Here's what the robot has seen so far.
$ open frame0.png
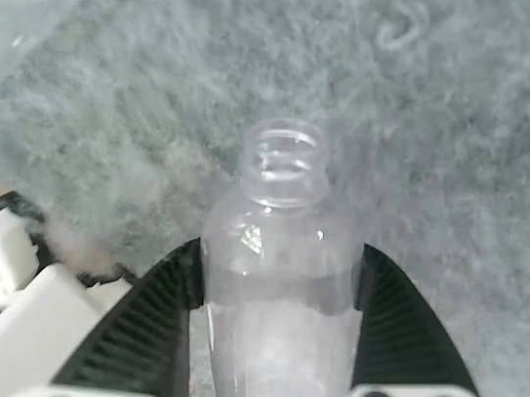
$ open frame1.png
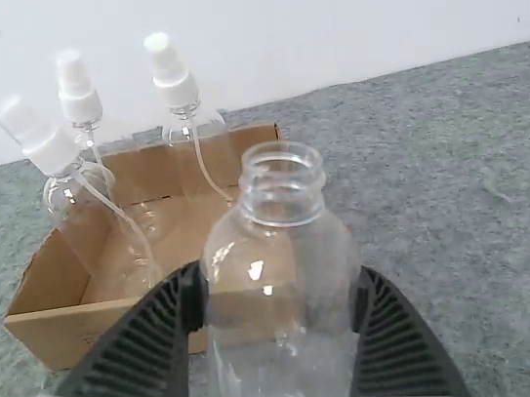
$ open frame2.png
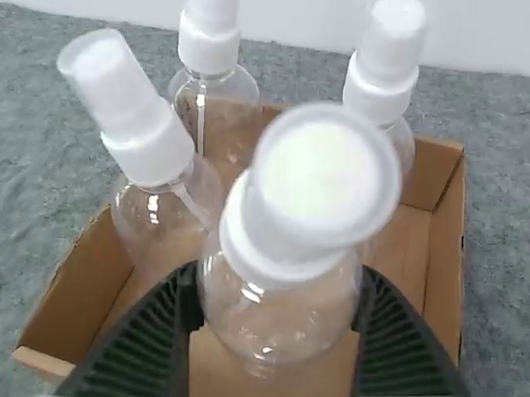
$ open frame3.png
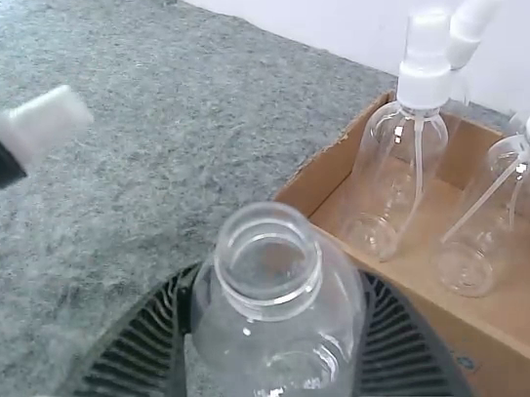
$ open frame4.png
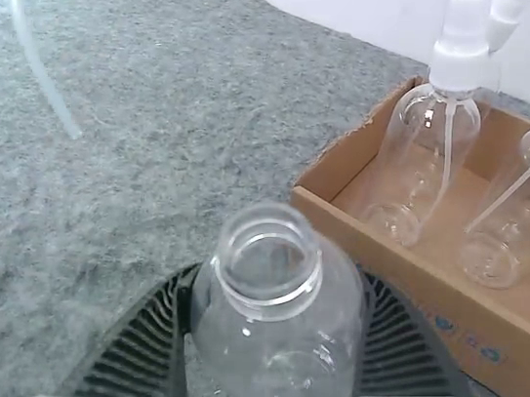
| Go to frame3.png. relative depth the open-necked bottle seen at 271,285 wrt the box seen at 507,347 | -0.072 meters. |
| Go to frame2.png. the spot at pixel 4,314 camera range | 0.226 meters. |
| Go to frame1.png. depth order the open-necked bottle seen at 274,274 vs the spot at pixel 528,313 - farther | The spot at pixel 528,313. |
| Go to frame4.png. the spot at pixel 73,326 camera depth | 0.219 meters. |
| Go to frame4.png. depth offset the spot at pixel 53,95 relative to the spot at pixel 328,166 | 0.091 meters. |
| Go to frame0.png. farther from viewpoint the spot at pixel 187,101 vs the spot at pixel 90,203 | The spot at pixel 90,203. |
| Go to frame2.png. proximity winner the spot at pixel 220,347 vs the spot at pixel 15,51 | The spot at pixel 220,347. |
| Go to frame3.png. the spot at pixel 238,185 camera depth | 0.312 meters. |
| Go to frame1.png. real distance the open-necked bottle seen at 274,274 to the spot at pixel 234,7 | 0.367 meters. |
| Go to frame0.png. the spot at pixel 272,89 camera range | 0.137 meters. |
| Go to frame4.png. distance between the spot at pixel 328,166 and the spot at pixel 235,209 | 0.066 meters. |
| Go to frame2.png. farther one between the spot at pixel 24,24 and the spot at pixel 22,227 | The spot at pixel 24,24. |
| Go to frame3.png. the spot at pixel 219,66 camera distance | 0.428 meters. |
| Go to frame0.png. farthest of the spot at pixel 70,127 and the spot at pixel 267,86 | The spot at pixel 70,127. |
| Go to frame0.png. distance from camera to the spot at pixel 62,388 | 0.079 meters. |
